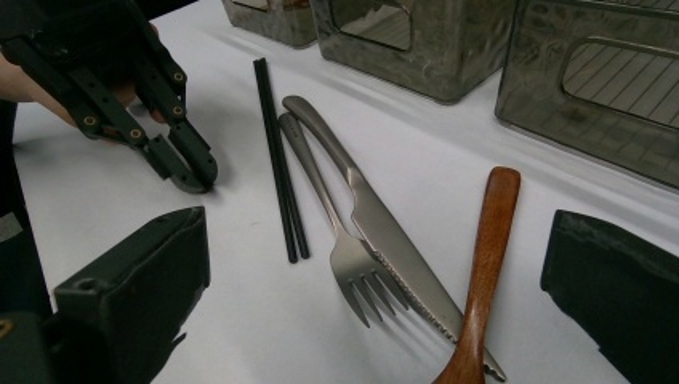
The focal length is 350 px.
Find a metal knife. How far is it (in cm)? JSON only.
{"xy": [397, 253], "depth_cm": 16.8}
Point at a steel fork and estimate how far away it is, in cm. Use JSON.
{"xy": [359, 271], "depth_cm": 16.7}
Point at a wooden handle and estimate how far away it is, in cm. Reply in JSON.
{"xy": [484, 279], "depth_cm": 14.8}
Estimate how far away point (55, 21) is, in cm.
18.0
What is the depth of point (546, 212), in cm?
17.2
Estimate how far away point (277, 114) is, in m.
0.277
